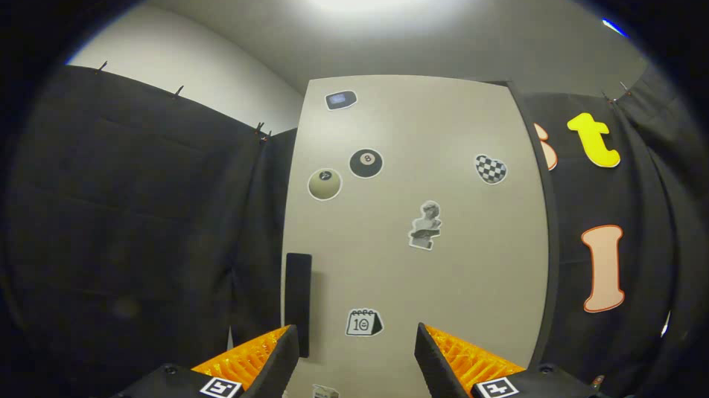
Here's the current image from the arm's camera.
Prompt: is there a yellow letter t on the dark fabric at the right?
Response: yes, there's a yellow letter t over on the right.

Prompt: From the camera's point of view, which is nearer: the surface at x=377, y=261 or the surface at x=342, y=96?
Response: surface at x=377, y=261

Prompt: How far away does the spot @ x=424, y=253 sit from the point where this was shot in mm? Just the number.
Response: 321

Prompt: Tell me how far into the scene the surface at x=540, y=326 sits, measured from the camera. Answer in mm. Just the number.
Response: 217

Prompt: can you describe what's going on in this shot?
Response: an open gripper with orange ribbed fingers is facing a pale, upright door-like panel with a black strip on its left side and several stickers on it, including an 8 ball, a checkered shape and a calendar. dark fabric hangs on both sides, with colorful letters on the right. a light-colored wall and ceiling show above.

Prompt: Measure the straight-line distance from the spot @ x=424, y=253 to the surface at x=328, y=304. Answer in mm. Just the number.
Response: 167

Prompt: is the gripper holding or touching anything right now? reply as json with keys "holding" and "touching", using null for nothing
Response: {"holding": null, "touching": null}

